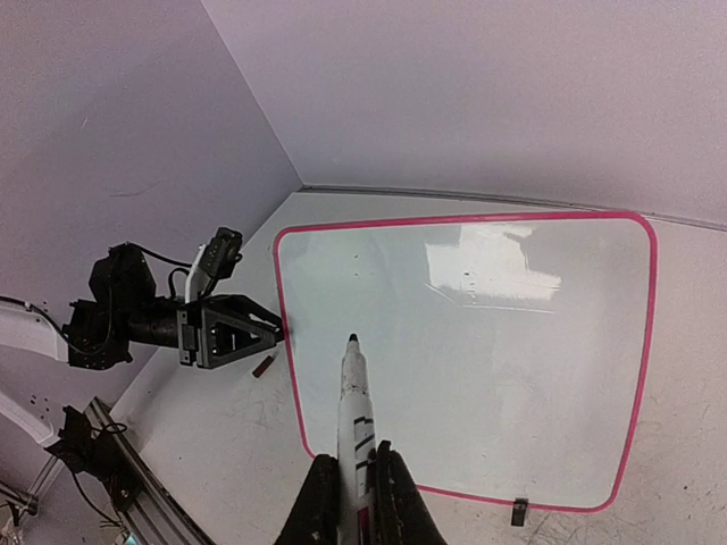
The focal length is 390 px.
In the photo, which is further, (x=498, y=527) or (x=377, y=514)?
(x=498, y=527)

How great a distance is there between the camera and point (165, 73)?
69.5cm

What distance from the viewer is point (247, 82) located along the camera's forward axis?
0.860 metres

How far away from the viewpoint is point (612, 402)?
261 millimetres

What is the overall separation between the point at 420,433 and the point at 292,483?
20.9 centimetres

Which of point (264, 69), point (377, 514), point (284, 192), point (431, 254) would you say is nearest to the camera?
point (377, 514)

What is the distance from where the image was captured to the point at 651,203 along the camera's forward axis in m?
0.516

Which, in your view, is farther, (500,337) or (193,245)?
(193,245)

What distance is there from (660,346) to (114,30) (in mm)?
1057

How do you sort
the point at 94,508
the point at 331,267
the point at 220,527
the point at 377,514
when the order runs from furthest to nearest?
the point at 94,508 > the point at 220,527 > the point at 331,267 > the point at 377,514

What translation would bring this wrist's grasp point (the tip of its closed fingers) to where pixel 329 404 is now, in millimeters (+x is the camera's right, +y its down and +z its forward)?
(-29, 90, 311)

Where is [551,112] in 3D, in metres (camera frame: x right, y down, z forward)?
(0.306, -0.251, 0.522)

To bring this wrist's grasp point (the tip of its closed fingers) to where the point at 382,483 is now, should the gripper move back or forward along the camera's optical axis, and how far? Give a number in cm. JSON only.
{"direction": "back", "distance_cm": 1.8}

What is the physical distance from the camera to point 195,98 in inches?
30.27

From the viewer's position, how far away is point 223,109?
32.80 inches

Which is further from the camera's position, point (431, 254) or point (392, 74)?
point (392, 74)

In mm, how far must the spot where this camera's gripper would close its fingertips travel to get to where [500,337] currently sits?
239

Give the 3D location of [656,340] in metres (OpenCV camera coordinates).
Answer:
(0.375, 0.082, 0.384)

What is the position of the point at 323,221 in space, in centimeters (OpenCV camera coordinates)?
(-7.0, -11.4, 85.2)

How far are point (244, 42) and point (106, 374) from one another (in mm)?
793

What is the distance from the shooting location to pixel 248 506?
448 millimetres

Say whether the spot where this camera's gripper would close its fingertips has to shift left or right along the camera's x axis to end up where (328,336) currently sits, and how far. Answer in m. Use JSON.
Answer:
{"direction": "left", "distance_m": 0.028}

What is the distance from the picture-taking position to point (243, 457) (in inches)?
19.97

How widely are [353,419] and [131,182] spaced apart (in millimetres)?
787

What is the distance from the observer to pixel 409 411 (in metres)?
0.358

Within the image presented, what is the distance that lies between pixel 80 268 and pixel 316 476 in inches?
30.55

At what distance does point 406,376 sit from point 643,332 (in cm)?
21.2
